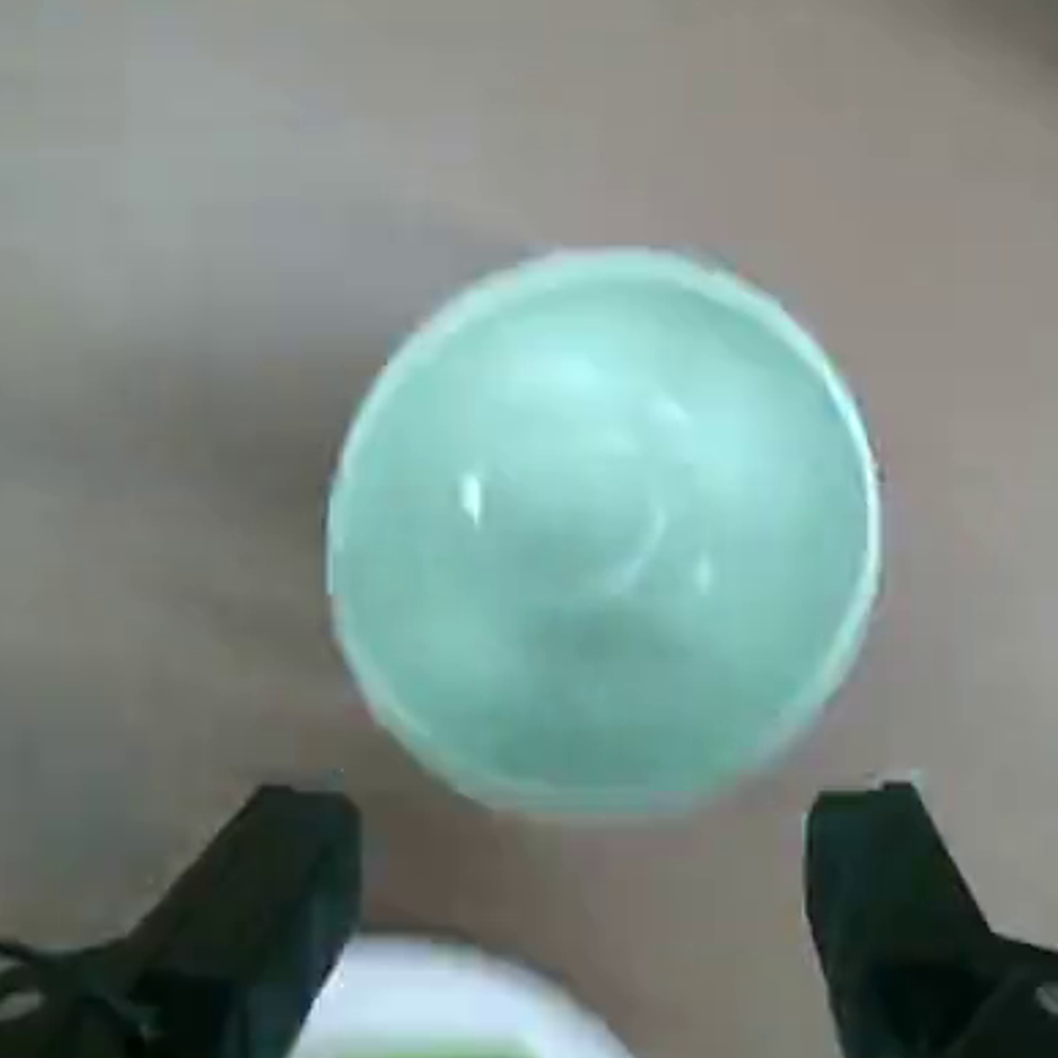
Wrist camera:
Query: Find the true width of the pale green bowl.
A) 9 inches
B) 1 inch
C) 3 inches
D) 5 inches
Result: D)
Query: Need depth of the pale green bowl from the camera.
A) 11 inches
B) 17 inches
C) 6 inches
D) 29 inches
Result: A)
